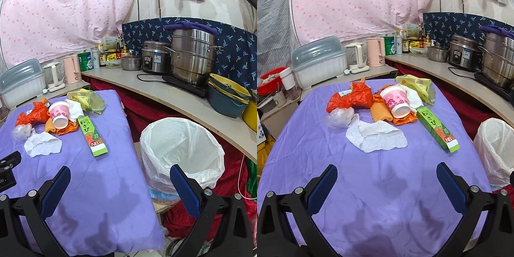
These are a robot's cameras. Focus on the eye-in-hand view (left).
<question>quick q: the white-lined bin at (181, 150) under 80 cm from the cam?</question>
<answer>yes</answer>
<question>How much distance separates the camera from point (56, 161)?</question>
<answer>28.4 cm</answer>
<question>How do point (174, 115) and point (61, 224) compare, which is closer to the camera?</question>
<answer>point (61, 224)</answer>
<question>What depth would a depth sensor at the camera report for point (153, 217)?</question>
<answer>19.8 cm</answer>
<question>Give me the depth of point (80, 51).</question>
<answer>99.0 cm</answer>
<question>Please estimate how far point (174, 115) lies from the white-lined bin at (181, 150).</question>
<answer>16.9 cm</answer>
